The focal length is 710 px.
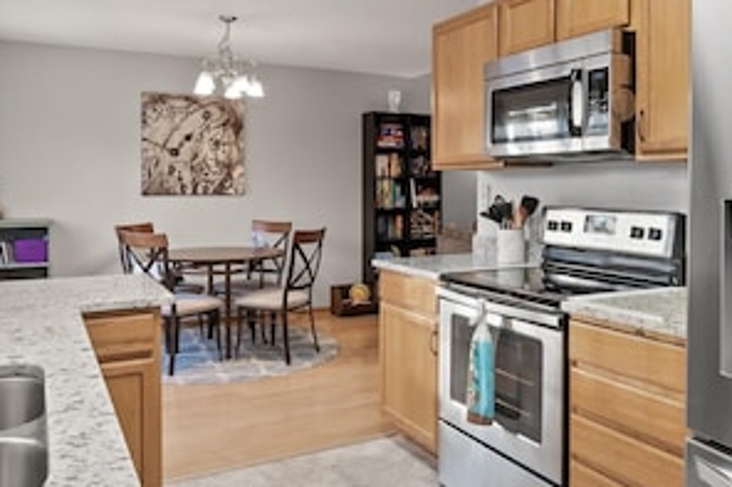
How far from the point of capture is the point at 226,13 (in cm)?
472

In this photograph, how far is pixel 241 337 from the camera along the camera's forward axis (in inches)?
218

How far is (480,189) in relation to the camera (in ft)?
11.9

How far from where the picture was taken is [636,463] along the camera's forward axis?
195cm

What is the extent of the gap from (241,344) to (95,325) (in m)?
3.21

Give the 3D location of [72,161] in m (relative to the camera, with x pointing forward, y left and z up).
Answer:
(5.98, 2.40, 0.69)

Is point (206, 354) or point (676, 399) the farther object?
point (206, 354)

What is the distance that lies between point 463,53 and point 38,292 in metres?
2.06

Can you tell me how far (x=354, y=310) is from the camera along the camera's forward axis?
675 cm

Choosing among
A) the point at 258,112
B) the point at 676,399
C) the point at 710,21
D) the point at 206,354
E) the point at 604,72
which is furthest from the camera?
the point at 258,112

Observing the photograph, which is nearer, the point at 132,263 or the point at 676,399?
the point at 676,399

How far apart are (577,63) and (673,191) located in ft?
1.98

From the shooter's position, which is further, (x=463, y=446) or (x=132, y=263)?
(x=132, y=263)

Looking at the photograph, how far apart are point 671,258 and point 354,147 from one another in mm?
4888

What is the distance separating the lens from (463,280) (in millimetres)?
2712

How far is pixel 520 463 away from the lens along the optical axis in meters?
2.42

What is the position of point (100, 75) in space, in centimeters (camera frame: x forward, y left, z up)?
(602, 221, 143)

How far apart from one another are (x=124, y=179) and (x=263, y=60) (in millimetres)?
1609

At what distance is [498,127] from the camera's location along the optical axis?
116 inches

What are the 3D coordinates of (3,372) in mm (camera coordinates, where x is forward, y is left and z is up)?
(1554, 754, -264)

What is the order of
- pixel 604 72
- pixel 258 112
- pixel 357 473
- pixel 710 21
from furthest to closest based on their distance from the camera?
1. pixel 258 112
2. pixel 357 473
3. pixel 604 72
4. pixel 710 21

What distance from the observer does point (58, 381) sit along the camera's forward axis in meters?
1.40

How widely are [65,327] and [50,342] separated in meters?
0.18
